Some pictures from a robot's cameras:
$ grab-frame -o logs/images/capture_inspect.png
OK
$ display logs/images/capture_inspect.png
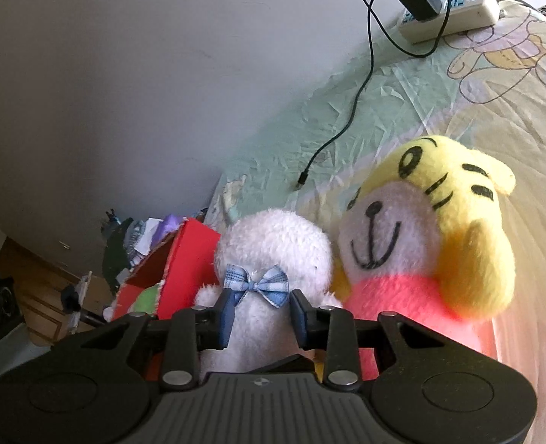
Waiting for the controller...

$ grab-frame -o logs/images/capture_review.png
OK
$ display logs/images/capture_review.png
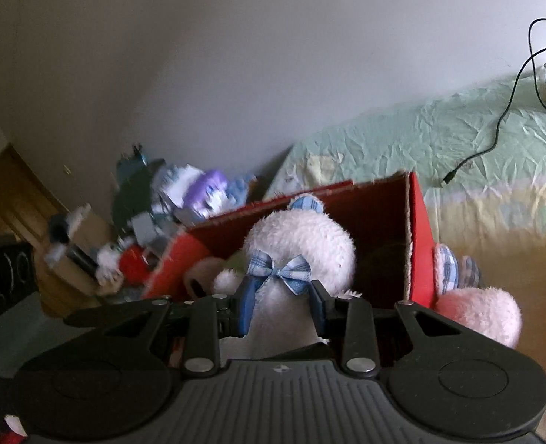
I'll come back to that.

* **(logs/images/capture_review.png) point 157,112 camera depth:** 759mm
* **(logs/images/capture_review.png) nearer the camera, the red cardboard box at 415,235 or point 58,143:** the red cardboard box at 415,235
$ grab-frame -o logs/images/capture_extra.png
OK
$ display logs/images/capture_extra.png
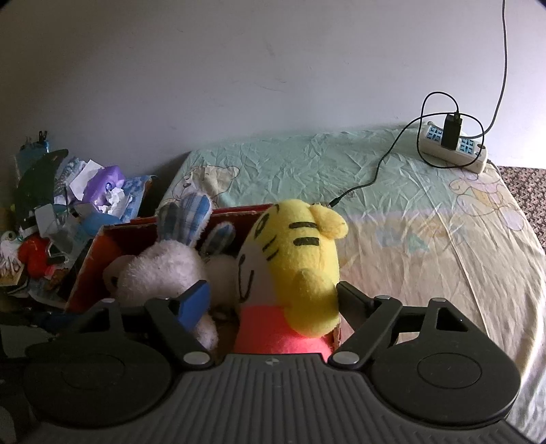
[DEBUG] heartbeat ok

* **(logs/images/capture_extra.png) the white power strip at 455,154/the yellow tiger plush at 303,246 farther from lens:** the white power strip
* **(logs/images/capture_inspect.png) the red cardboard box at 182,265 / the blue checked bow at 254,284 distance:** 126mm
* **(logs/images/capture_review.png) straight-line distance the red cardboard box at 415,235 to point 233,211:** 201mm
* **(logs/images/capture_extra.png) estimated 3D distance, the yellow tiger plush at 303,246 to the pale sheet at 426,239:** 283mm
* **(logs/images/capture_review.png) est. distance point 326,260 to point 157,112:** 812mm
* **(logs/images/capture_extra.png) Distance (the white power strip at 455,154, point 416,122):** 164mm
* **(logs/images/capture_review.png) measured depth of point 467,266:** 201mm
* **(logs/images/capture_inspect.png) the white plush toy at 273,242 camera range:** 147mm
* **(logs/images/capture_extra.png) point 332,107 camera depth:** 548mm
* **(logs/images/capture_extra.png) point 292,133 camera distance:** 609mm
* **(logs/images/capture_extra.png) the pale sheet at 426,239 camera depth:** 339mm
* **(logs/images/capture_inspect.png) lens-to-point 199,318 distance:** 97mm
